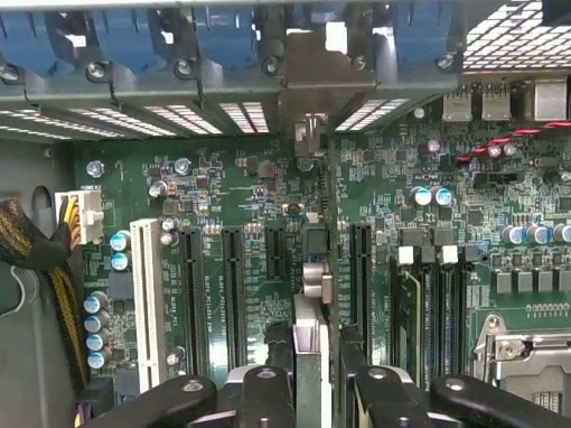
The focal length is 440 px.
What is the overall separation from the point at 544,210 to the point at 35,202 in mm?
238

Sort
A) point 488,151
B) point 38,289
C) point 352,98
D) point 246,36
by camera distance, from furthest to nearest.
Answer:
point 488,151 > point 38,289 > point 352,98 > point 246,36

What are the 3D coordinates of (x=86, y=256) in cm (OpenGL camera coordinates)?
(-9.6, -2.0, -21.5)

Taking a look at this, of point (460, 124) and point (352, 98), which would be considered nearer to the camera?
point (352, 98)

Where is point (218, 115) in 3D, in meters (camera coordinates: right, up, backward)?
(-0.021, 0.031, -0.139)

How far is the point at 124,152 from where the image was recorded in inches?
8.32

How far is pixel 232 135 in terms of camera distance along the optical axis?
0.667 ft

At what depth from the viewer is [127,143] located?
8.32 inches

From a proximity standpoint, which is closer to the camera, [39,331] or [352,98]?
[352,98]

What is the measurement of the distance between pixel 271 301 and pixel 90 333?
88 mm

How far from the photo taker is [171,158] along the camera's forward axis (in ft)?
0.69

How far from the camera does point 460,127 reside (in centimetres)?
20.7

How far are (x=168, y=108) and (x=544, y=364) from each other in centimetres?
21.4

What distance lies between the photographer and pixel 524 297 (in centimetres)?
21.7

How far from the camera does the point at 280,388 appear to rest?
0.337ft

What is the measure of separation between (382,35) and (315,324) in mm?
86

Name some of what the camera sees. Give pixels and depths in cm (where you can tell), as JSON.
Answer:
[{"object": "gpu", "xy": [314, 322]}, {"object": "CPU socket", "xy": [549, 355], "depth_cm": 21.5}, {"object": "green motherboard", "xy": [253, 193], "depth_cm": 21.3}]

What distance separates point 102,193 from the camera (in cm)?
21.2
